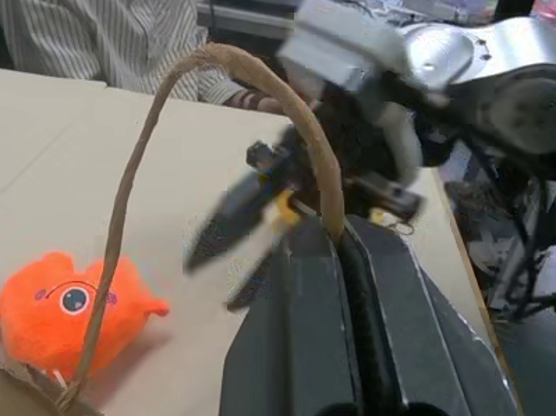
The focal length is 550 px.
How far back from the lens is the spot at pixel [17, 315], in cm? Answer in a sentence.
It's 31.3 cm away.
Quick check: how far is the spot at pixel [17, 315] from the spot at pixel [358, 251], in cm? Tell me briefly.
Estimated: 28.9 cm.
Measure the spot at pixel [18, 251] to the spot at pixel [378, 295], straight line. Measure in cm. Answer in a sentence.
The distance is about 41.9 cm.
